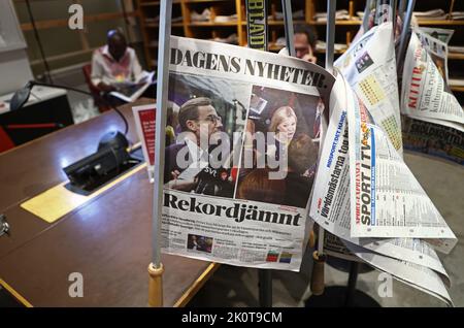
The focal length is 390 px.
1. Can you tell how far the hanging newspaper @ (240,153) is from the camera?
approx. 688 millimeters
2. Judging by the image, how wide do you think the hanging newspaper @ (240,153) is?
approx. 267 millimeters
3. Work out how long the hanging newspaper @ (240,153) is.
approx. 383 millimeters
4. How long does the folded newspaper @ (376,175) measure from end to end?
approx. 414 millimeters
